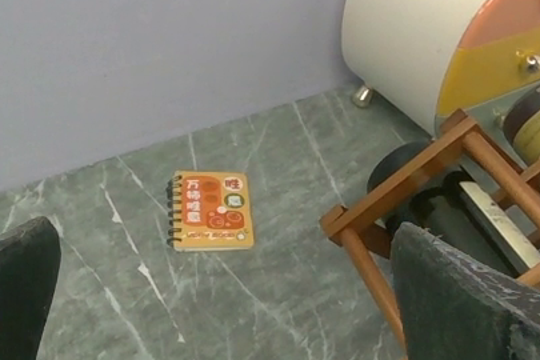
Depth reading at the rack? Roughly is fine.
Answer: 15 inches
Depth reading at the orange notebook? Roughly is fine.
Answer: 24 inches
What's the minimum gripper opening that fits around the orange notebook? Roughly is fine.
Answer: 3 inches
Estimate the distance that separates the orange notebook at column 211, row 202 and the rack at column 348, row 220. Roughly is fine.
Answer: 10 inches
